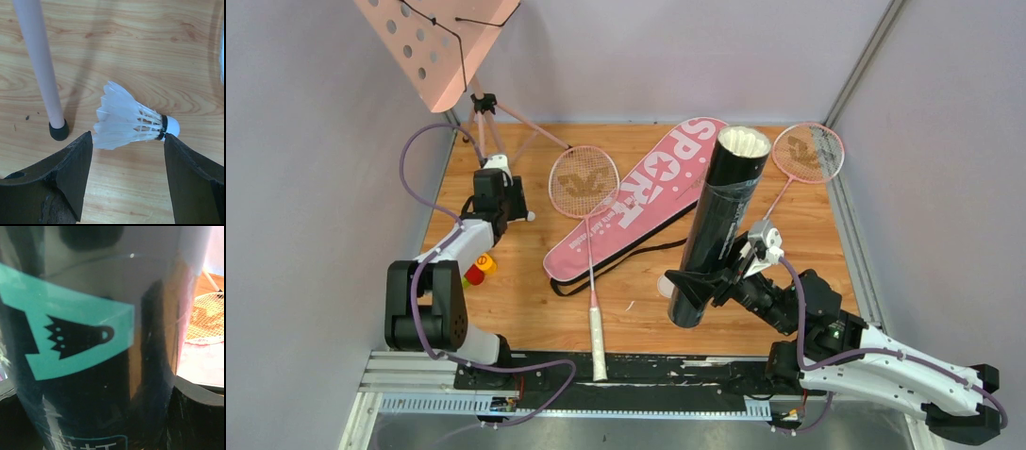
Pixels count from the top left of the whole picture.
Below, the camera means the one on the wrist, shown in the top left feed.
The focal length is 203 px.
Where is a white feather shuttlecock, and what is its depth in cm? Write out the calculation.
Location: (129, 119)
Edge pixels: (96, 113), (179, 128)
Size in pixels = √((179 - 96)² + (128 - 113)²) = 84 px
Actual size ≈ 8.5 cm
Depth = focal length · actual size / size in pixels = 203 · 8.5 / 84 = 20.5 cm
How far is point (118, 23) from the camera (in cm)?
22.7
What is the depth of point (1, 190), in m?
0.043
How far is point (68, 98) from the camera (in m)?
0.225
